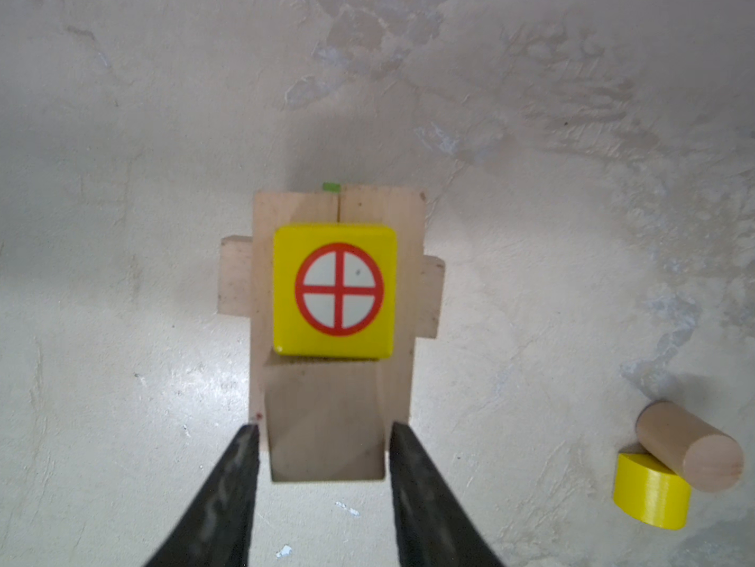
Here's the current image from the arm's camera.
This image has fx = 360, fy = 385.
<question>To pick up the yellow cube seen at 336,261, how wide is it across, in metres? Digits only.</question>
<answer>0.029</answer>
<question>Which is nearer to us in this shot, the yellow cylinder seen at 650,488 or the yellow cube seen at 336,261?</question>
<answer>yellow cube</answer>
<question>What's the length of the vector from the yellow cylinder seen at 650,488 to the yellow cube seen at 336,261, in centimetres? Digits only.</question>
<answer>24.2</answer>
